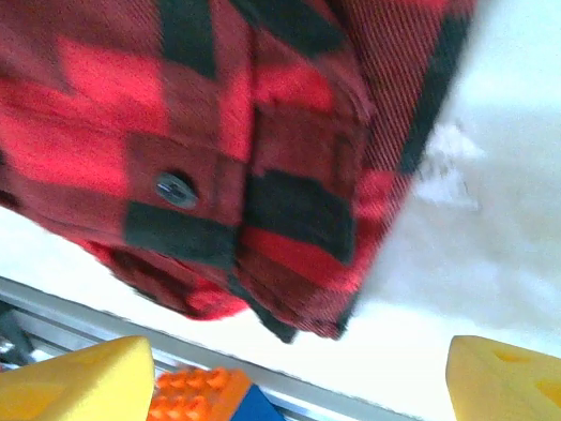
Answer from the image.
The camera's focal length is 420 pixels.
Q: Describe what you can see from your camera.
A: A checked piece of cloth, which looks like part of a shirt, lies on a pale surface. Yellow gripper fingers show at the bottom corners, and something orange and bumpy with a blue part beside it is at the bottom edge.
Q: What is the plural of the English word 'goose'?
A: Geese
Q: For this image, determine the depth of the spot near (207, 409).
A: It's 185 mm away.
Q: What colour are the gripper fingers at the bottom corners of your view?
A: The gripper fingers are yellow.
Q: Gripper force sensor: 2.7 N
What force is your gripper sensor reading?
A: 2.7 N
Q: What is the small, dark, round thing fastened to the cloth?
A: A button
